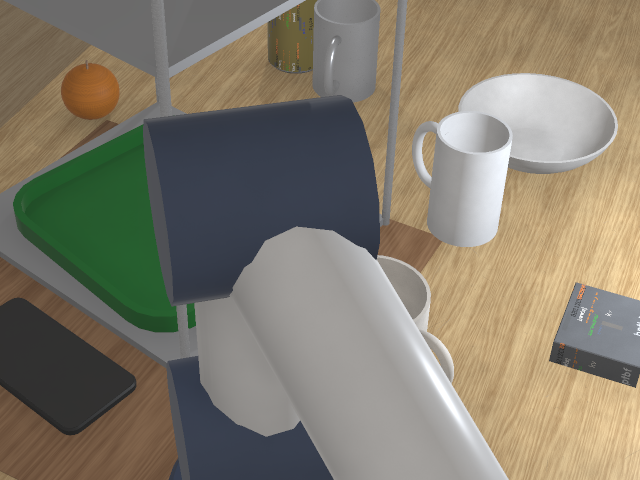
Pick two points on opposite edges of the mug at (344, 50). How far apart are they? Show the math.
True size ~ 7.1 cm
Edge pixels: (313, 50), (377, 51)
Size in the image = sqrt((377 - 313)**2 + (51 - 50)**2) = 64 px
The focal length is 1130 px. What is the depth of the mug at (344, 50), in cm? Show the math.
Depth = focal length * true size / size in the image = 1130 * 7.1 / 64 = 125.4 cm
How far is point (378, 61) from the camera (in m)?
1.345
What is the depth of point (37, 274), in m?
1.035
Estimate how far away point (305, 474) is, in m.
0.745
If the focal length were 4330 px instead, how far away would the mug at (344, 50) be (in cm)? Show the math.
Depth = focal length * true size / size in the image = 4330 * 7.1 / 64 = 480.4 cm
